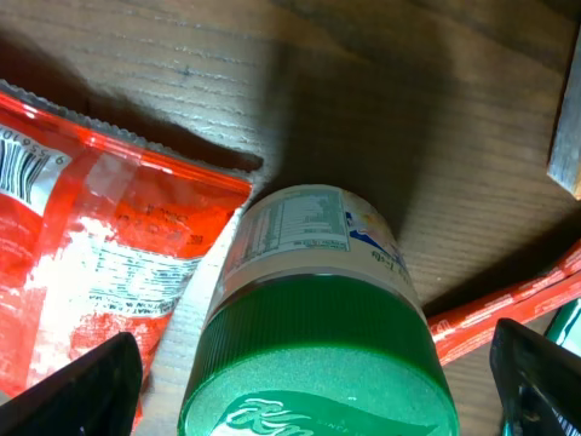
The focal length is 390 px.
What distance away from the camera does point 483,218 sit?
155 mm

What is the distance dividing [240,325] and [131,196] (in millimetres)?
66

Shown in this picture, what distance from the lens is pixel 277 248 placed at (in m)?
0.110

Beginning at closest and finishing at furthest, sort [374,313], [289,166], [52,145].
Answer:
[374,313] → [52,145] → [289,166]

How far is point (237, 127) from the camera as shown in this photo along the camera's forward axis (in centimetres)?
14.3

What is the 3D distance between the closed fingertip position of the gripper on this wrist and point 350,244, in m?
0.034

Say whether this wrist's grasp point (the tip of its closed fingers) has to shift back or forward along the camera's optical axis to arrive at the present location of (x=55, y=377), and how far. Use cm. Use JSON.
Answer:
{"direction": "back", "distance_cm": 2.4}

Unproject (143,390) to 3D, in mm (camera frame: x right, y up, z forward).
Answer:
(-33, -39, 89)

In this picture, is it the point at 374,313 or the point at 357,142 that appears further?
the point at 357,142

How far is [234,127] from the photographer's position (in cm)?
14.3

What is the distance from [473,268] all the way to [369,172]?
0.065 m

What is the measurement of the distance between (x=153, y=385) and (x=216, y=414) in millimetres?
141

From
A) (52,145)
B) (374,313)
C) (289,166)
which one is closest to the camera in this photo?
(374,313)

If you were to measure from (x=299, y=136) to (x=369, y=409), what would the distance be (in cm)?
9.4

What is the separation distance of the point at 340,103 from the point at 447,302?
10.2cm

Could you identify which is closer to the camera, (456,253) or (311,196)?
(311,196)

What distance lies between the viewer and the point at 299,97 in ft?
0.449

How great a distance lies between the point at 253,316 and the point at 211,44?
0.092 m

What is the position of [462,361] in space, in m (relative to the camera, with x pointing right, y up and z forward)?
(0.086, -0.072, 0.192)

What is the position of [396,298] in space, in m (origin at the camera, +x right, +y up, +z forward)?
(0.026, -0.020, 0.095)

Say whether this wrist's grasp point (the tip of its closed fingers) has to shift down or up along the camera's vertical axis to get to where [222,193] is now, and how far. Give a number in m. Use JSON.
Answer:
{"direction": "up", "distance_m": 0.043}

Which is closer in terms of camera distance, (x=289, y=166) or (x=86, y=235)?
(x=86, y=235)

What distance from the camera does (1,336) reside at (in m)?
0.147

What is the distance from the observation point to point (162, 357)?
0.648 feet

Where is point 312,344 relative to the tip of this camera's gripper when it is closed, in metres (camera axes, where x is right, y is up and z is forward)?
(0.001, 0.009, -0.017)

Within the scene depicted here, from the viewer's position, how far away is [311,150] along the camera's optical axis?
0.145 metres

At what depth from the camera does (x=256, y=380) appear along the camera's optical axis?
8.1 cm
